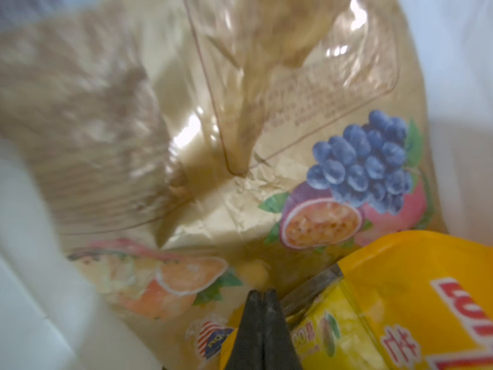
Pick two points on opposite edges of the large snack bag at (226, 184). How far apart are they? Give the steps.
Physical span ≈ 16.0 cm
Opposite edges: (37, 184), (434, 184)
Span in pixels = 434 - 37 = 397 px
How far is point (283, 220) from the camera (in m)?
0.079
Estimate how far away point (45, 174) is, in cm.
6.5
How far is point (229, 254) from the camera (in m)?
0.086
